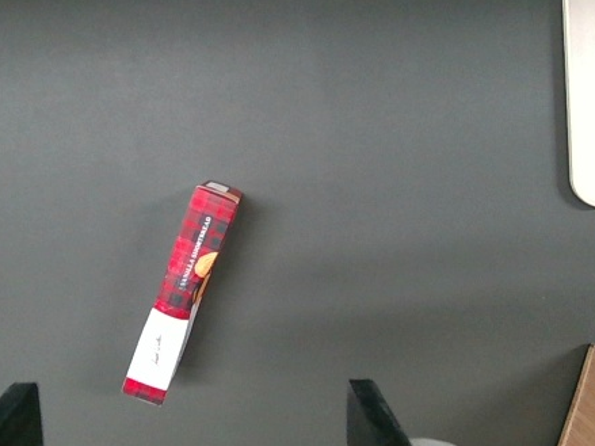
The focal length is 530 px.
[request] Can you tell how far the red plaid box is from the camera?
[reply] 18.9 in, roughly.
